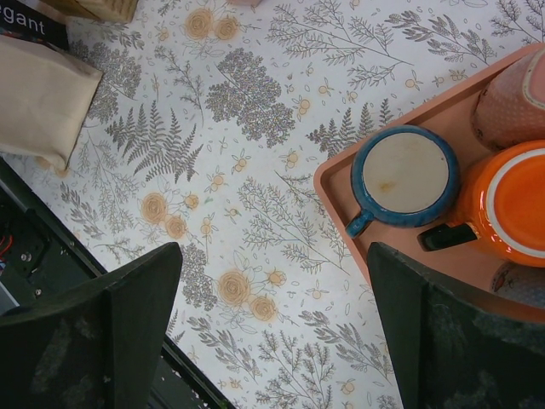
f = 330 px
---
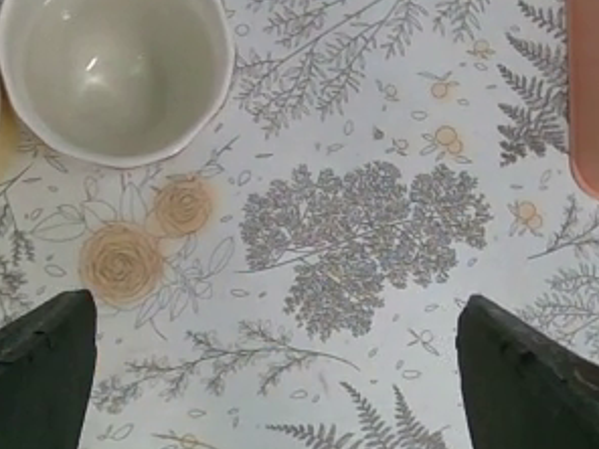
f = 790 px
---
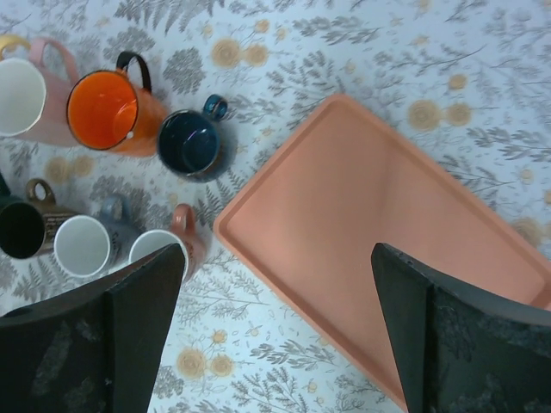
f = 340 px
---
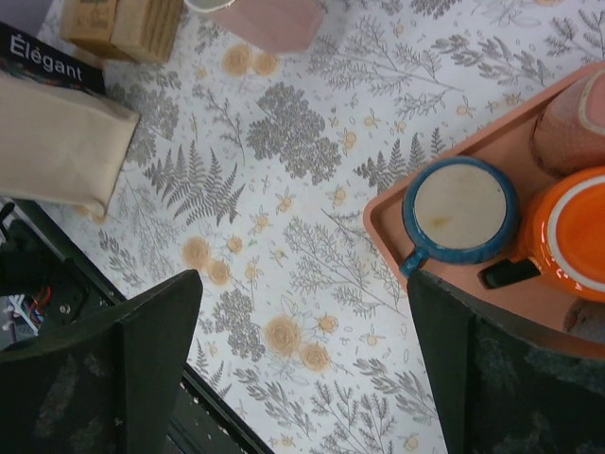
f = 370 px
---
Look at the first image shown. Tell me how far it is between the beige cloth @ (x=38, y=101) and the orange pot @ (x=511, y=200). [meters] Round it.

0.52 meters or so.

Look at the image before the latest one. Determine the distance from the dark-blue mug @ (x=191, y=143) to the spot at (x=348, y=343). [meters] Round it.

Close to 0.32 meters.

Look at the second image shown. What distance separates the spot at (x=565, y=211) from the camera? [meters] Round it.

Looks like 0.43 meters.

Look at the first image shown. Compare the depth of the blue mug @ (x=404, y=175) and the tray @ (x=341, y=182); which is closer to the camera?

The blue mug.

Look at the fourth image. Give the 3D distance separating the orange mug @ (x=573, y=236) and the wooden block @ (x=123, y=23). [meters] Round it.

Around 0.52 meters, point to point.

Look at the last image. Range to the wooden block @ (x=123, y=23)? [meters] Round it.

I'd estimate 0.45 meters.

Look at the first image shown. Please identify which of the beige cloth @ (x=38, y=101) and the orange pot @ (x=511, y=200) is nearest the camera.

The orange pot is closer to the camera.

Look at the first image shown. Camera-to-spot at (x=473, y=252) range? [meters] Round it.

It's 0.30 meters away.

